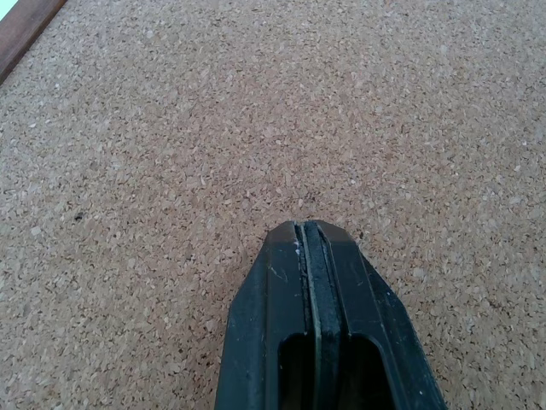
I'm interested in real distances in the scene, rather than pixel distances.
the point at (113, 231)–the point at (96, 286) distance: 18 millimetres
camera range to the point at (113, 231): 106 millimetres
distance to the point at (218, 72) minus distance to the point at (96, 286): 39 millimetres
the point at (413, 202) distance from viewpoint: 112 millimetres
the point at (108, 172)–the point at (98, 231) distance: 22 millimetres
camera-to-point at (236, 231) distance: 106 millimetres
